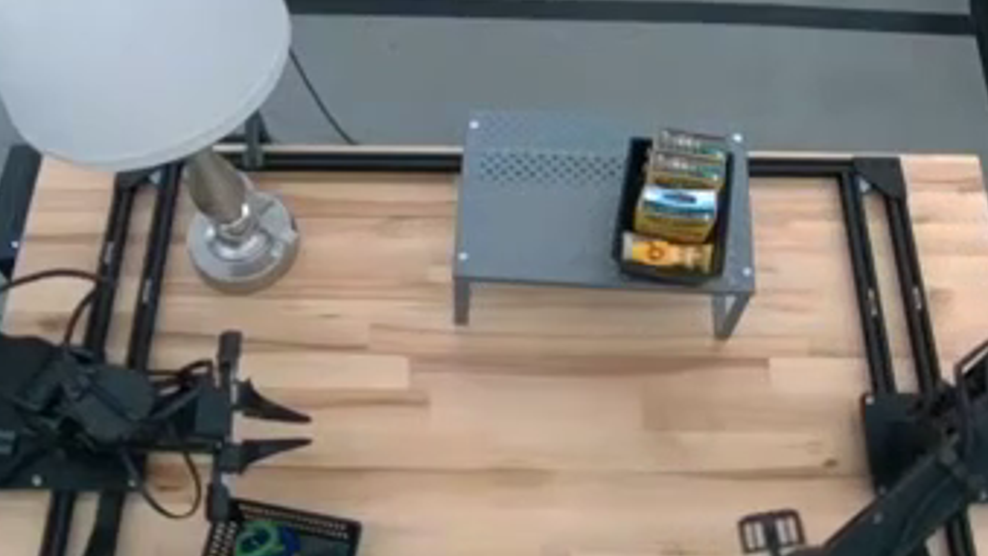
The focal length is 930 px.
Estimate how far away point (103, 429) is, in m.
0.776
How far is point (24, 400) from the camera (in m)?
0.832
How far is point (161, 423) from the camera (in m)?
0.861
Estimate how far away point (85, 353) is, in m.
0.853
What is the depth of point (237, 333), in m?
0.900
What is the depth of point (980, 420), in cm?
61.7
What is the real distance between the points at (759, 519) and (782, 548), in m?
0.031
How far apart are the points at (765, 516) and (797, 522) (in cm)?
2.7
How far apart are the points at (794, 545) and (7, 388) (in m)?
0.710
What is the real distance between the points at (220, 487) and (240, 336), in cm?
14.5
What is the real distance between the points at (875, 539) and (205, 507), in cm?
57.2
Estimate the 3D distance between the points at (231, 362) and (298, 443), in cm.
10.3
